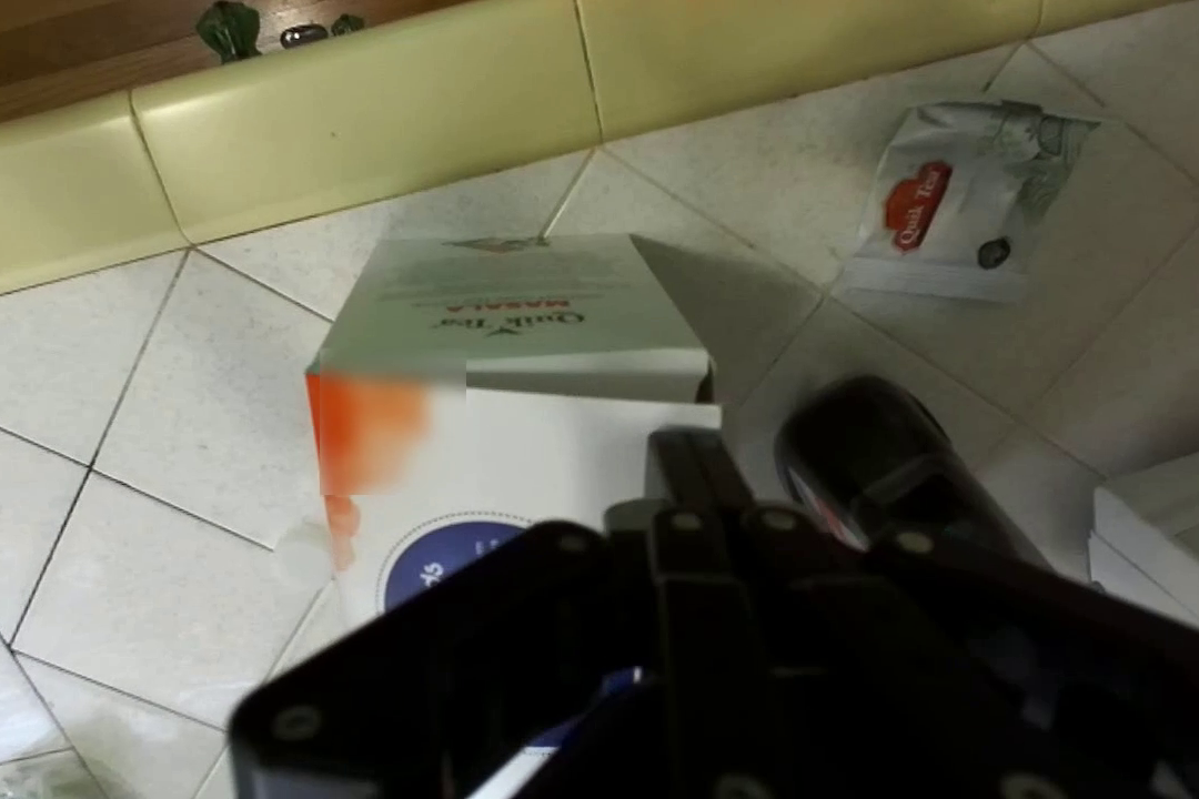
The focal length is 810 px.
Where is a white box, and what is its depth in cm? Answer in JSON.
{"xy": [1177, 523], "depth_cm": 30.6}
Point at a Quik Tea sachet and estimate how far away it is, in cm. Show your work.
Location: (954, 206)
Endpoints: (937, 297), (1005, 100)
Size in the image = √((1005 - 937)² + (297 - 100)²) = 208 px
Actual size ≈ 7.7 cm
Distance from the camera = focal length × actual size / size in the image = 810 × 7.7 / 208 = 30.0 cm
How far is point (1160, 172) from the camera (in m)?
0.307
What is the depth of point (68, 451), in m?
0.333
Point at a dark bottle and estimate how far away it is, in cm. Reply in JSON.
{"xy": [893, 465], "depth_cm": 27.1}
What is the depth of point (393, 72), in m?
0.276
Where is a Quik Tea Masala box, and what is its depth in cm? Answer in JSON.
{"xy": [497, 312], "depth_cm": 21.6}
